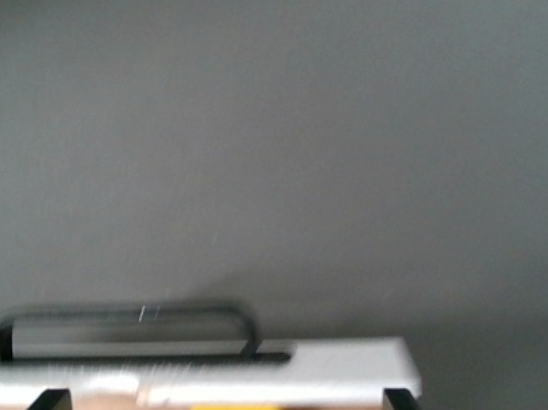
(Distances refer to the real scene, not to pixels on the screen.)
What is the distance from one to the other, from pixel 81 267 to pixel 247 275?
5.73 inches

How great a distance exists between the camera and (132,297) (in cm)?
44.6

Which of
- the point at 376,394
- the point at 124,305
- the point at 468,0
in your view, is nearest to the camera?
the point at 376,394

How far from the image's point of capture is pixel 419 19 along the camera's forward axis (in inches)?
16.63

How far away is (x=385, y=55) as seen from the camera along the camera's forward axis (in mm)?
425

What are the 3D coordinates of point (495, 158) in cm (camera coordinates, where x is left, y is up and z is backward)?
(-17.2, 3.6, -41.9)

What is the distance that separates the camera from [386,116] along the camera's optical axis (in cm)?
42.6

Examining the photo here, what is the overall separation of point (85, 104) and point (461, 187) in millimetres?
318

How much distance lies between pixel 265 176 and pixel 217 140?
4.9 centimetres

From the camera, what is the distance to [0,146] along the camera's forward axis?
45.4cm

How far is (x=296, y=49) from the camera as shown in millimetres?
431

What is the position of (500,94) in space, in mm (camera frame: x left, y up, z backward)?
(-176, 85, -418)

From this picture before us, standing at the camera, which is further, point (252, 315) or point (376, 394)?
point (252, 315)

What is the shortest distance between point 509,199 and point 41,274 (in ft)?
1.29

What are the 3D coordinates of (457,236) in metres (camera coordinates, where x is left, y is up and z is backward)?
(-0.145, -0.025, -0.423)

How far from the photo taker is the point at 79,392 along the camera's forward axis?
271mm

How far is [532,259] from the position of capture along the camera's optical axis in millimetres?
418

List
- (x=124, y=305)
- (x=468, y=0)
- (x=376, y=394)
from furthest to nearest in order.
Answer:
(x=124, y=305) > (x=468, y=0) > (x=376, y=394)

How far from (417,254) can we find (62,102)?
324mm

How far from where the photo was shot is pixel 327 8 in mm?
428

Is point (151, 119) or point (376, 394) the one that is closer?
point (376, 394)

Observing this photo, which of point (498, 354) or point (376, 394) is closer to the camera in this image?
point (376, 394)

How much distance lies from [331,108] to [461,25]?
118mm
